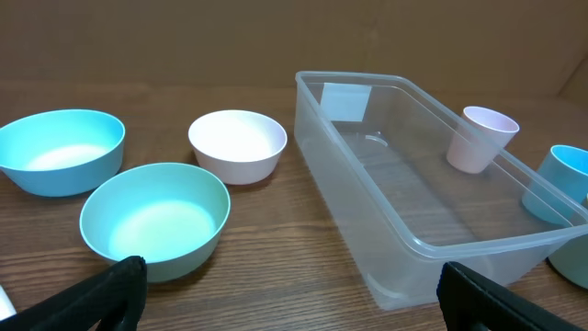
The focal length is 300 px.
How close are the fingertips to the teal cup at (x=564, y=165), distance-wise?
[a] 41 cm [b] 23 cm
Answer:
[a] 41 cm
Project the fingertip-to-top bowl at (x=237, y=138) vector onto the approach axis: how long is it?
[a] 16 cm [b] 32 cm
Answer:
[b] 32 cm
What left-right shift would put the TCP in line with the top bowl at (x=237, y=138)?
[a] right by 8 cm [b] left by 8 cm
Answer:
[b] left by 8 cm
